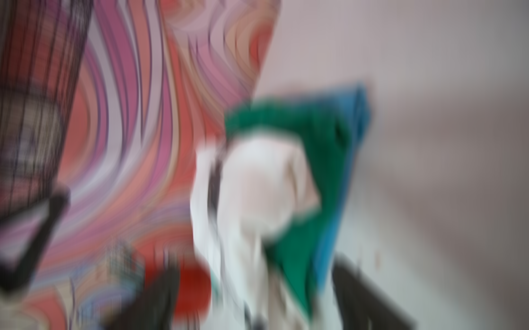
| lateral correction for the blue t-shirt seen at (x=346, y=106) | right |
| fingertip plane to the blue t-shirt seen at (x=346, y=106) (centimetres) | 11.5 |
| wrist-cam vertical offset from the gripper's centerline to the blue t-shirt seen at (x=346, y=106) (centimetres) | up 5.5 |
